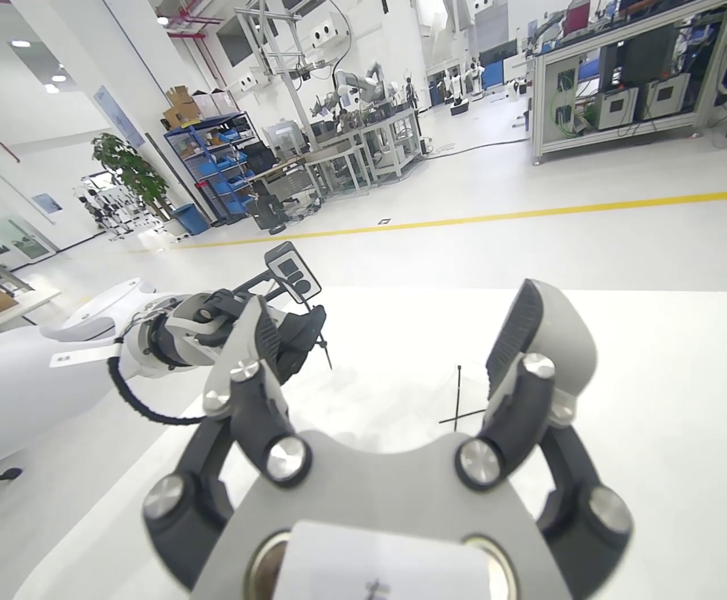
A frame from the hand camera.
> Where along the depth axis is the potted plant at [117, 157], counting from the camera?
393.7 cm.
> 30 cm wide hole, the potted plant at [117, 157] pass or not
No.
